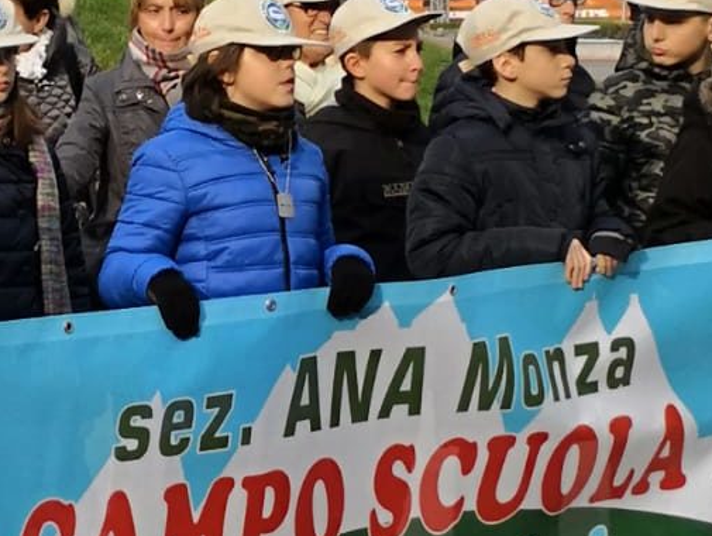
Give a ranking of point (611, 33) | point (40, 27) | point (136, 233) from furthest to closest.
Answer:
point (611, 33)
point (40, 27)
point (136, 233)

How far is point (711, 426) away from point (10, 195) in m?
2.23

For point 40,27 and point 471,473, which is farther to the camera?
point 40,27

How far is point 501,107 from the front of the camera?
734 centimetres

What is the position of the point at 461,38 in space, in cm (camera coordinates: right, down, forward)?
(29, -63, 746)

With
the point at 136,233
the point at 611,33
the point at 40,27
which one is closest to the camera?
the point at 136,233

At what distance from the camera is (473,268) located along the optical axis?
722cm

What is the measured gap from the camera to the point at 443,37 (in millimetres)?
37581

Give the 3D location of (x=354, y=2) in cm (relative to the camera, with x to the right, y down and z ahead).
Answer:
(0, -74, 754)

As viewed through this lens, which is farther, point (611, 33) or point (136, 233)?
point (611, 33)

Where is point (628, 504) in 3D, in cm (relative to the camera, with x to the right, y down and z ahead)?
(75, 65, 751)

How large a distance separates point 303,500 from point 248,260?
61cm

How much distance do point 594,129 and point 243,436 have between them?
1669mm

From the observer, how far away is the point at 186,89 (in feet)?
22.3

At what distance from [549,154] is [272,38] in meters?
1.07

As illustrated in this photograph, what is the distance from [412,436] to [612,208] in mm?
1349

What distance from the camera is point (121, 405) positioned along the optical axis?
6.34m

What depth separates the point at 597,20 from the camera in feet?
163

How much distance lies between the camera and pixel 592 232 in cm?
745

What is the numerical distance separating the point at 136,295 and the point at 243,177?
0.42 meters

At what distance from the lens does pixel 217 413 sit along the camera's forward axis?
21.5 feet

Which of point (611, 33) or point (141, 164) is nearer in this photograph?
point (141, 164)

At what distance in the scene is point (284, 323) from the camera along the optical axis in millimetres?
6665
